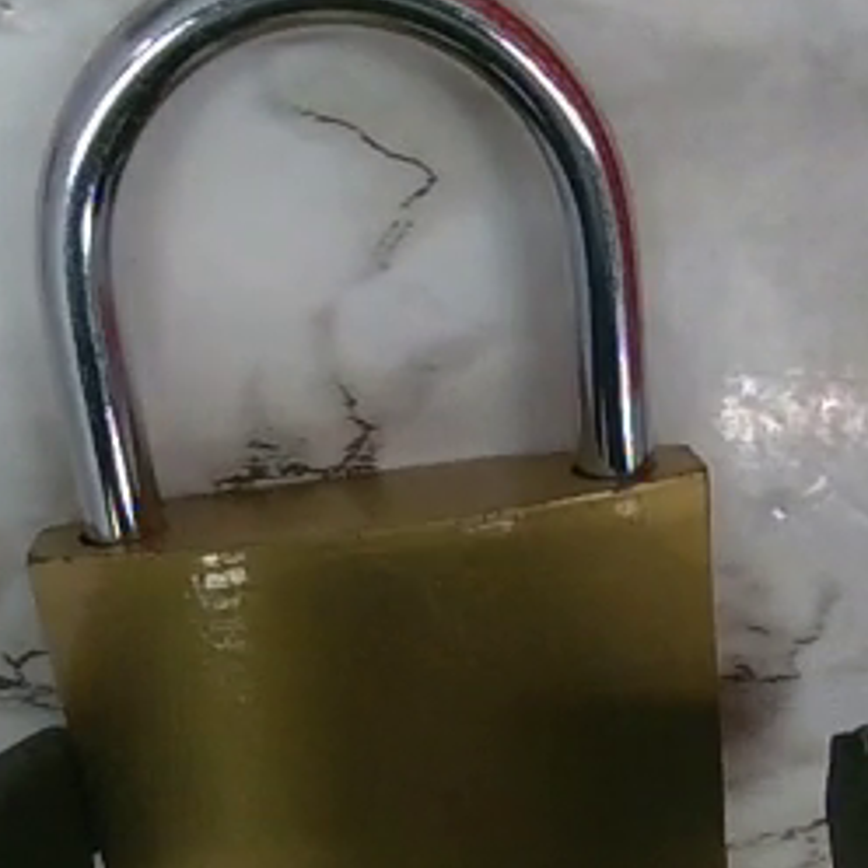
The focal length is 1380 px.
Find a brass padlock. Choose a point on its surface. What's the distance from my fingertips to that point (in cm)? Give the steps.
Where the fingertips would meet: pixel (461, 756), depth ~ 14.9 cm
Brass padlock: pixel (397, 715), depth ~ 13.5 cm
Ahead = object depth - fingertip depth = 13.5 - 14.9 = -1.4 cm
Right of the fingertips ~ -0.6 cm
Down from the fingertips ~ -0.6 cm
Straight-line distance = sqrt(ahead**2 + right**2 + down**2) = sqrt((-1.4)**2 + (-0.6)**2 + (-0.6)**2) = 1.6 cm
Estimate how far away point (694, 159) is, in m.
0.135
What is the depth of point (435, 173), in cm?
13.3
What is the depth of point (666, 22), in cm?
13.0
